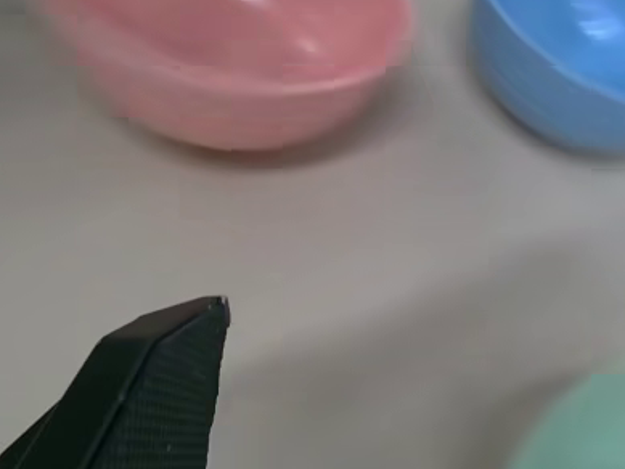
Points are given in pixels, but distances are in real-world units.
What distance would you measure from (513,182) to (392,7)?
8.9cm

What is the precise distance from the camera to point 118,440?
0.065 metres

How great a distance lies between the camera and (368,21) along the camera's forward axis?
26.5 centimetres

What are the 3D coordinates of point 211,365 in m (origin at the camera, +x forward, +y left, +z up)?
(0.095, 0.015, -0.019)

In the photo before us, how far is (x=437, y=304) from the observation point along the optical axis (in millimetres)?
225

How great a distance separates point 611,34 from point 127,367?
1.097ft

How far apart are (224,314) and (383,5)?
0.635 feet

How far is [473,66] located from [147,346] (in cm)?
26.6

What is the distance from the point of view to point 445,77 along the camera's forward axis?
0.970ft

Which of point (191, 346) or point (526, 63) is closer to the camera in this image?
point (191, 346)

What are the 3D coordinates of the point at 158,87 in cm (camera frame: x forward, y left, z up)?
(20.1, 4.7, 4.5)

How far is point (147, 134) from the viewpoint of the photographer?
0.791 feet

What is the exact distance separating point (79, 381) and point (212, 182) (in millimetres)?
167

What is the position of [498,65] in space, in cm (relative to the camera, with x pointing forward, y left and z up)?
(26.3, -7.9, 7.2)

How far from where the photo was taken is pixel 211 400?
0.095 meters

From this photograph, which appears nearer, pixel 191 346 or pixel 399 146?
pixel 191 346

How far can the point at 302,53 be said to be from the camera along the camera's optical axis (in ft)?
0.930

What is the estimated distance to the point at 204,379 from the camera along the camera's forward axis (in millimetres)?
92

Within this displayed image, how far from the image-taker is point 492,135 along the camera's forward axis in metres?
0.281
